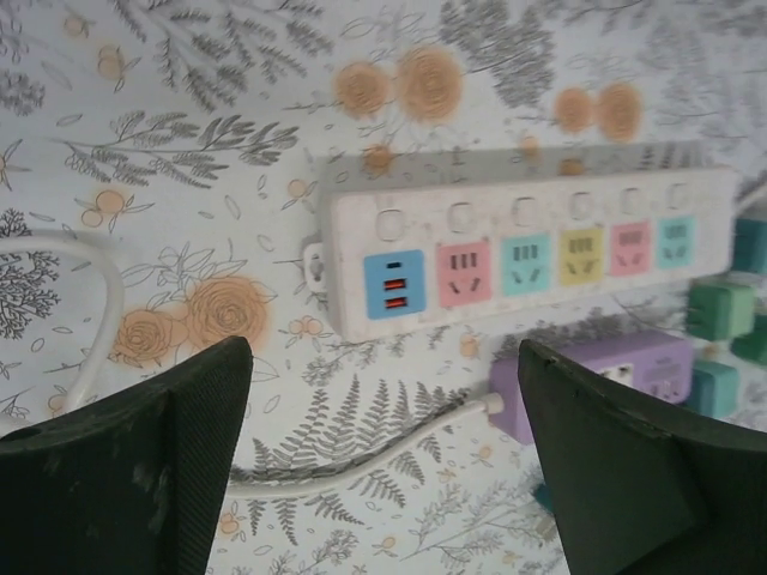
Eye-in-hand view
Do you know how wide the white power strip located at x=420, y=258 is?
About 2.9 in.
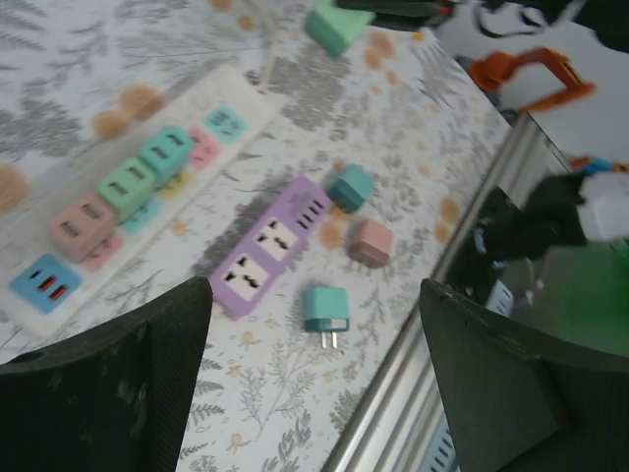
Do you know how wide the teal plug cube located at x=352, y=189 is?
About 2.0 in.
